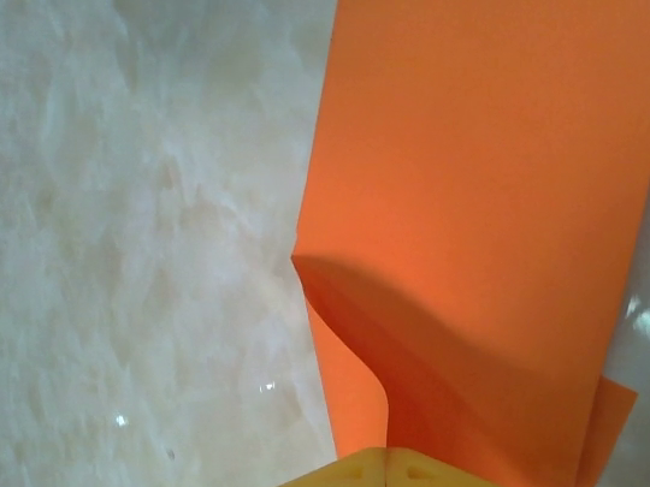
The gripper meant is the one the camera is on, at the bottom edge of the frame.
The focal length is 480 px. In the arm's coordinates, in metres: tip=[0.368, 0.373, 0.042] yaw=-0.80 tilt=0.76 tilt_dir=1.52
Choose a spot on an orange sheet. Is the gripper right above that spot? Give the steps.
Orange sheet: at (488, 131)
Going straight down, the gripper lands at: (446, 444)
Error right in the image ≈ 0.014 m
Error up in the image ≈ 0.073 m
Image right, in the arm's axes = (cos(yaw), sin(yaw)) = (cos(-0.80), sin(-0.80)) = (0.697, -0.717)
Image up, in the arm's axes = (-sin(yaw), cos(yaw)) = (0.717, 0.697)
Move = error right · image right + error up · image up = 0.014 · (0.697, -0.717) + 0.073 · (0.717, 0.697) = (0.062, 0.041) m
New position = tip + move = (0.368, 0.373) + (0.062, 0.041) = (0.430, 0.414) m
Distance to move = √(0.062² + 0.041²) = 0.074 m
Lined up (within 0.02 m)? 0.074 ≥ 0.02, so no
